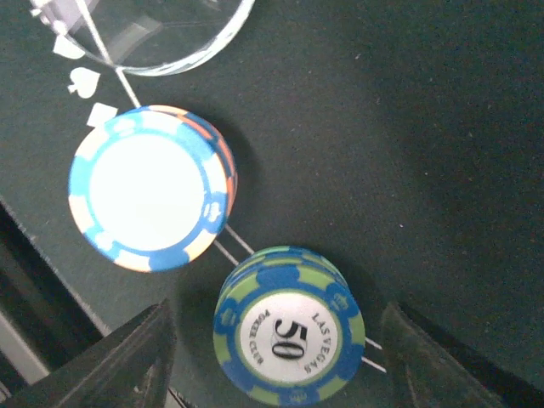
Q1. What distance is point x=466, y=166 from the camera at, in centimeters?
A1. 9.4

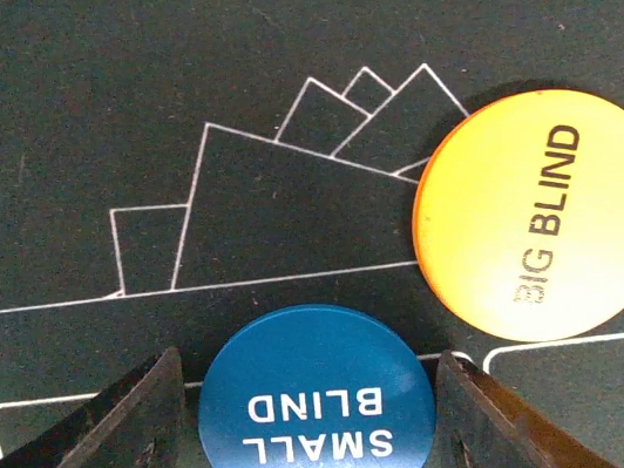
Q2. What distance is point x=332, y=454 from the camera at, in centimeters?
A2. 9.2

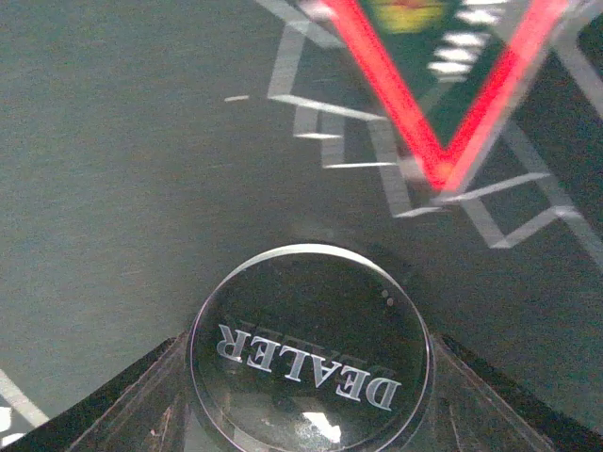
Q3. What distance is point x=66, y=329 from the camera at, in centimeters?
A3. 10.2

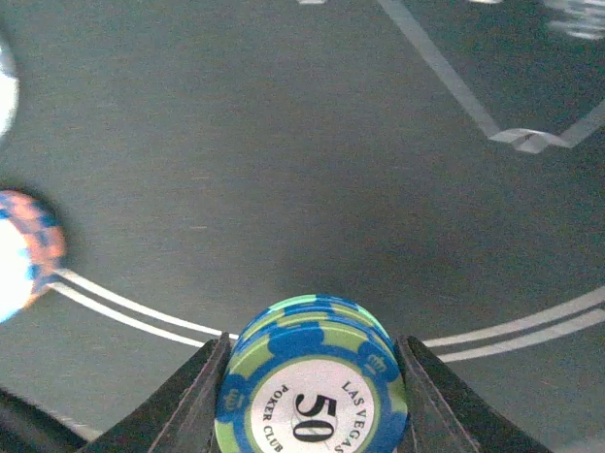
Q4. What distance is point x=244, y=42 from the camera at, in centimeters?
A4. 11.7

